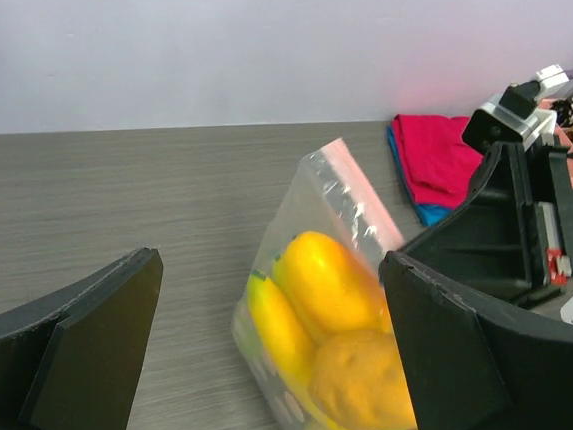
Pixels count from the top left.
[request] i need the depth for the food at <329, 289>
[reply] 23.6 cm
[request] What's the camera depth reading for the spot at pixel <477, 397>?
[reply] 8.3 cm
[request] Please identify which of the spot at pixel <275, 15> and the spot at pixel <482, 149> is nearest the camera.
[reply] The spot at pixel <482, 149>
[request] From the camera, how far is the spot at pixel <513, 102>?
[reply] 27.8 cm
[request] Find the depth of the spot at pixel <112, 273>.
[reply] 12.0 cm
[request] How far is it from the food at <329, 289> over to the spot at pixel <259, 58>?
[reply] 45.9 cm
